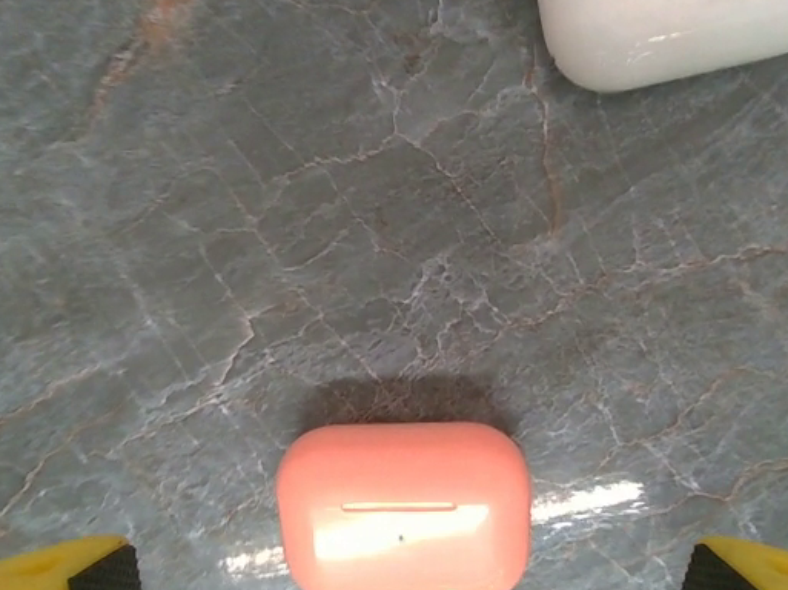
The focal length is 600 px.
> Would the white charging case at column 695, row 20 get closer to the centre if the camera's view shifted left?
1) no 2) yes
1) no
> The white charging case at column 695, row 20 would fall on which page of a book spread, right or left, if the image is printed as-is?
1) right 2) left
1) right
